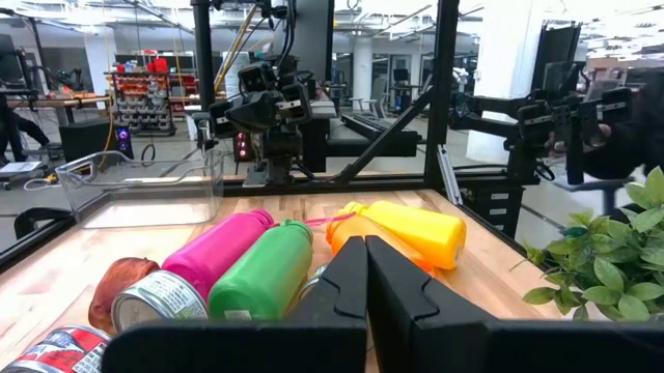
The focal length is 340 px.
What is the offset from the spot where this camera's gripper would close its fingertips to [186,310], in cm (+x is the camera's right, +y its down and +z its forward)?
(-13.1, 7.9, 16.2)

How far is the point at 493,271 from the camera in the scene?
0.455 meters

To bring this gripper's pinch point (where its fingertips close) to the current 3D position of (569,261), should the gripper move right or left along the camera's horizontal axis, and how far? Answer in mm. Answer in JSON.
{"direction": "right", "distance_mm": 208}

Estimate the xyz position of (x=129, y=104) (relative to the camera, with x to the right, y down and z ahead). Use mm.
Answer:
(-2443, -1018, 3955)

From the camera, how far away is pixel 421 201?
72.9cm

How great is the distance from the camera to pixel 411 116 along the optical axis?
0.776m

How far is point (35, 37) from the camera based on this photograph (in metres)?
3.778

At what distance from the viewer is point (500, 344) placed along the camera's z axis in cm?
3.6

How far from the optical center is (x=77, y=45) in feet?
12.884

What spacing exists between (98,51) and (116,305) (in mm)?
4918

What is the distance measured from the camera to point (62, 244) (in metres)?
0.525

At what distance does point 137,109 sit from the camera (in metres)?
3.982

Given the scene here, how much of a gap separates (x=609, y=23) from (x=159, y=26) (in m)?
4.968

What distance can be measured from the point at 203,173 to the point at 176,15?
4.317m

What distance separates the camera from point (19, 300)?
389mm

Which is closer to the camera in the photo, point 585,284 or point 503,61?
point 585,284

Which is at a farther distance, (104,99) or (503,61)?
(104,99)

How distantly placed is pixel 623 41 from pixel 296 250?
14.830ft

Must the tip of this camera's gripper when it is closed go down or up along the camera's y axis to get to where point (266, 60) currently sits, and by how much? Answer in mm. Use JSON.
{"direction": "up", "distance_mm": 262}

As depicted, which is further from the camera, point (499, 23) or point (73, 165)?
point (499, 23)

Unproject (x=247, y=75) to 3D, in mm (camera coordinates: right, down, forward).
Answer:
(-152, -200, 583)

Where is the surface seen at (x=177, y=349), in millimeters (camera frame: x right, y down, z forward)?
(-17, 17, 36)

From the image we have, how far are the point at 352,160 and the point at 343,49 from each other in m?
3.316

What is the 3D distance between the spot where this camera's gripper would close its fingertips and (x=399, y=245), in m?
0.310

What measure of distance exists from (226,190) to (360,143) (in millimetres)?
492

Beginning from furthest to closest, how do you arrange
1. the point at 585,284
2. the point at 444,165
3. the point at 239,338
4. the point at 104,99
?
the point at 104,99 > the point at 444,165 > the point at 585,284 > the point at 239,338

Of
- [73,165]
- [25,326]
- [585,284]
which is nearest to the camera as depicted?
[585,284]
